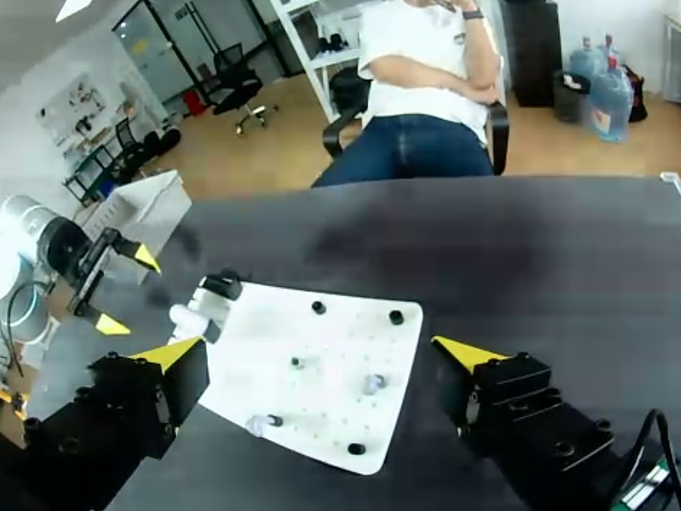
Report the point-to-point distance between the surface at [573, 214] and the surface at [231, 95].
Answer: Roughly 3.01m
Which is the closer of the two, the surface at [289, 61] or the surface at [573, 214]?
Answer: The surface at [573, 214]
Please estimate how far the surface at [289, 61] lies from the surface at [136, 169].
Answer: Roughly 2.34m
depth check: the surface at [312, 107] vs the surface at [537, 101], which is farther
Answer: The surface at [312, 107]
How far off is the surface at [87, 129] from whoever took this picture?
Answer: Roughly 2.99m
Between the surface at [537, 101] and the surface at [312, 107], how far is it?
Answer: Roughly 1.95m
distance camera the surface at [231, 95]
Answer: Roughly 2.53m
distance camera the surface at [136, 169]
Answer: Roughly 2.77m
